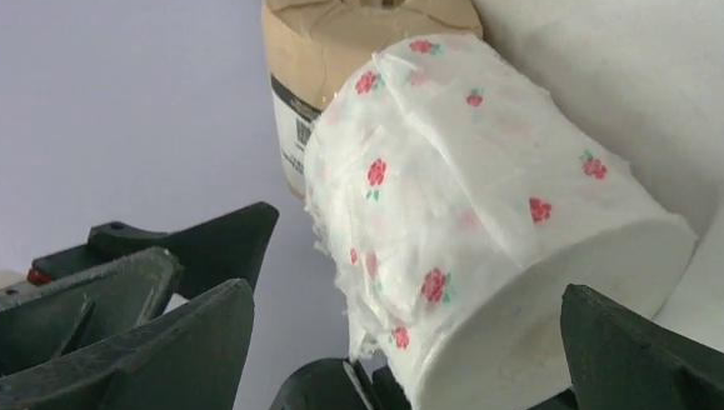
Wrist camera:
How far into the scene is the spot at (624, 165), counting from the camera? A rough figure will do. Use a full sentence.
The depth of the spot at (624, 165) is 175 millimeters.
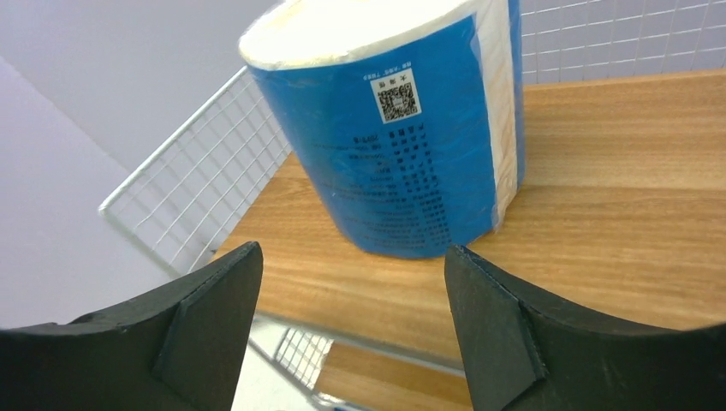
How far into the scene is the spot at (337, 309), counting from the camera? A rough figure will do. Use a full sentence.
The depth of the spot at (337, 309) is 171 millimeters.
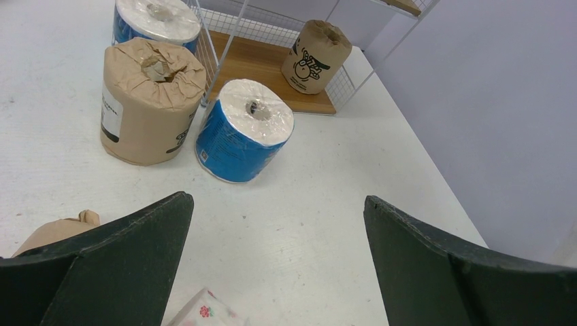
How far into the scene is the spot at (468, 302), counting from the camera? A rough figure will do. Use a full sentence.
The depth of the spot at (468, 302) is 64 millimeters.
